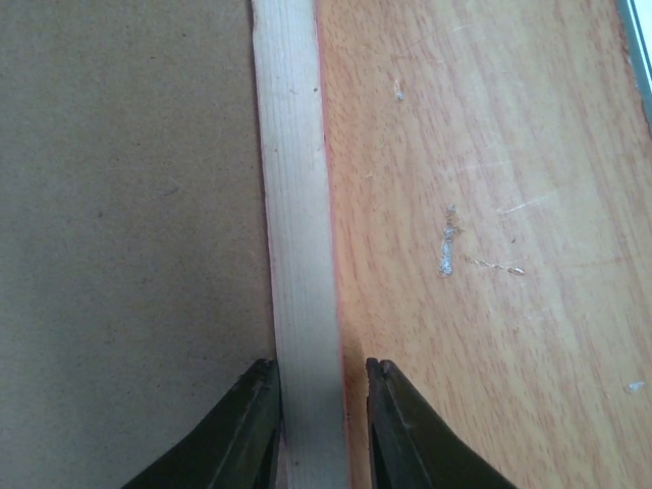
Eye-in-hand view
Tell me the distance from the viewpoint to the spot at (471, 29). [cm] 10.2 cm from the camera.
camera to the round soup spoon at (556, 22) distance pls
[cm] I can't answer that: there isn't a round soup spoon in the photo.
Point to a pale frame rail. (295, 204)
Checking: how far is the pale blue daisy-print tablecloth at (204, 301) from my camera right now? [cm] The camera can't see the pale blue daisy-print tablecloth from here.
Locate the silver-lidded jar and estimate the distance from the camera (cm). There isn't a silver-lidded jar in this view.
